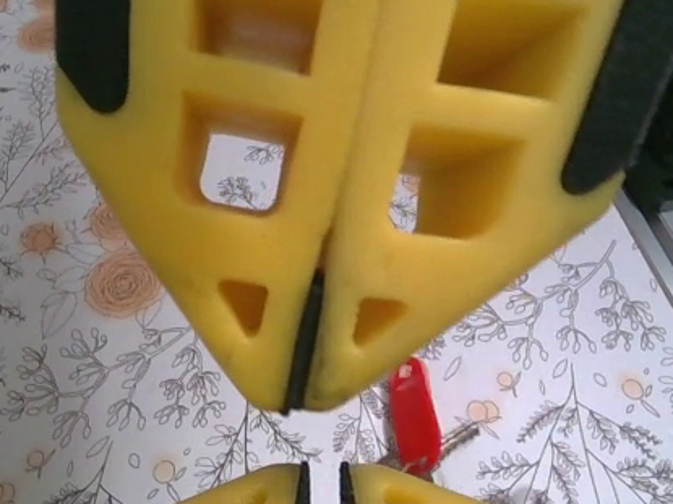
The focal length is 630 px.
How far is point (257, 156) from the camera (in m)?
0.35
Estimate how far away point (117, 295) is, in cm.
30.5
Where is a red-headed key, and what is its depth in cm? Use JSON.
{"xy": [415, 415], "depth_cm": 25.5}
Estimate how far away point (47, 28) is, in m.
0.42
